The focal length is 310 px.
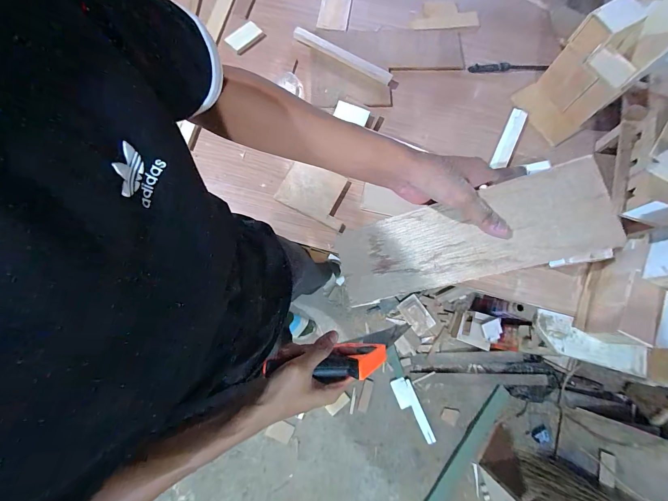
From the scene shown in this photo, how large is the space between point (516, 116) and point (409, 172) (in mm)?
691

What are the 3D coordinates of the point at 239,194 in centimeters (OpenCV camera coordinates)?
(-23.4, -13.8, 75.8)

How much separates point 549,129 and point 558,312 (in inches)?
19.30

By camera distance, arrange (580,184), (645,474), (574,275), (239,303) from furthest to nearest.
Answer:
(645,474)
(574,275)
(239,303)
(580,184)

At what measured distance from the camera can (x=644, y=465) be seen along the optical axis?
1050 millimetres

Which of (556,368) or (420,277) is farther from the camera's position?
(556,368)

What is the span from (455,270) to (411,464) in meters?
1.255

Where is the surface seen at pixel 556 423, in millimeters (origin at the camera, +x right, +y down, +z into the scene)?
(928, 719, 1279)

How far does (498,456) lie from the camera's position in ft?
4.114

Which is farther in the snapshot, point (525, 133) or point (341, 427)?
point (341, 427)

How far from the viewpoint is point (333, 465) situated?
4.156 feet

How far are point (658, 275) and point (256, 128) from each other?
29.75 inches

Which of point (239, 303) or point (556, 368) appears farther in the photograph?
point (556, 368)

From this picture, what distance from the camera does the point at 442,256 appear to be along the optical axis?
0.352 m

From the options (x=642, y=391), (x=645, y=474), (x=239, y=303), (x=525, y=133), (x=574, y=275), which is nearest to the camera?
(x=239, y=303)

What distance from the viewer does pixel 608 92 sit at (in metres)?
0.716

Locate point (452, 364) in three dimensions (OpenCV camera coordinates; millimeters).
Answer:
(513, 495, 1334)

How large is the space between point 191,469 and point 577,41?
3.504 feet

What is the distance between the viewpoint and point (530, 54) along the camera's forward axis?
0.855 metres

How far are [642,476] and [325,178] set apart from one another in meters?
1.449

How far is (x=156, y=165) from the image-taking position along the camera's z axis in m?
0.221

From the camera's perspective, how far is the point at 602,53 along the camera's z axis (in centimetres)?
68.0

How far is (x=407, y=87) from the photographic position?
85.6 cm
